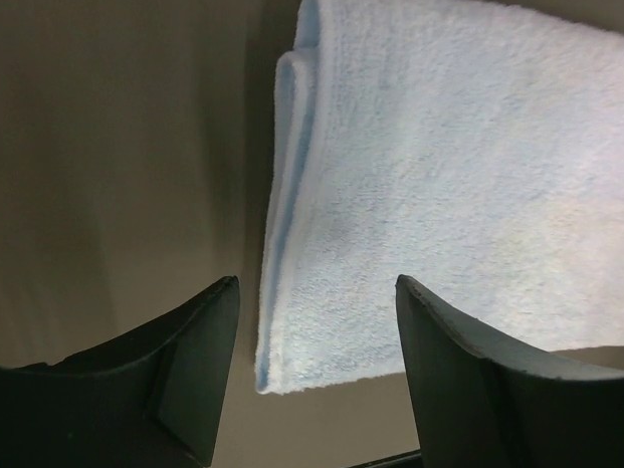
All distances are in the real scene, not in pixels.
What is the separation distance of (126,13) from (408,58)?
91 mm

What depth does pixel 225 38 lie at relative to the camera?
12.7cm

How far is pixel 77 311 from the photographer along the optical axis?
160 mm

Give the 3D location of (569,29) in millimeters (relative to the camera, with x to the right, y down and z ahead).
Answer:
(99, -79, 150)

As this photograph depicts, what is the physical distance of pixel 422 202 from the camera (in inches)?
6.78

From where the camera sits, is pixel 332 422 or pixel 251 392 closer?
pixel 251 392

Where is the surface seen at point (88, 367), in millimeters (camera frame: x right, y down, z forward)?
(-37, 22, 64)

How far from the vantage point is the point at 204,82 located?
132 millimetres

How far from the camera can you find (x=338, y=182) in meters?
0.152

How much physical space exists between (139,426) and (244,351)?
13.0 centimetres

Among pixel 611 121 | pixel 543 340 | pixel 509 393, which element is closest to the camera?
pixel 509 393

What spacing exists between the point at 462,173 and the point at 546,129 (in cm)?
4.3

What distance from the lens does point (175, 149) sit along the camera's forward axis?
0.458 feet

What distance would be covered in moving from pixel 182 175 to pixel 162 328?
0.070 meters

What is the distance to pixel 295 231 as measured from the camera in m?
0.159

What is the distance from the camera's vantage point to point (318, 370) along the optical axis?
0.655ft

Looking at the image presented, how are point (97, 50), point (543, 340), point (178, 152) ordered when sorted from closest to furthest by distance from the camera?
point (97, 50) < point (178, 152) < point (543, 340)

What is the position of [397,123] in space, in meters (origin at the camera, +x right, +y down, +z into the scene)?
(0.032, -0.042, 0.147)

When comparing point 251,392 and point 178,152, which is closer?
point 178,152

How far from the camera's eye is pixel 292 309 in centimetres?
17.9

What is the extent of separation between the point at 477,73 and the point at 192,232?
0.414ft

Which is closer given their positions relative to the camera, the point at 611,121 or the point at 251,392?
the point at 611,121

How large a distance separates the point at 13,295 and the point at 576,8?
0.819 ft
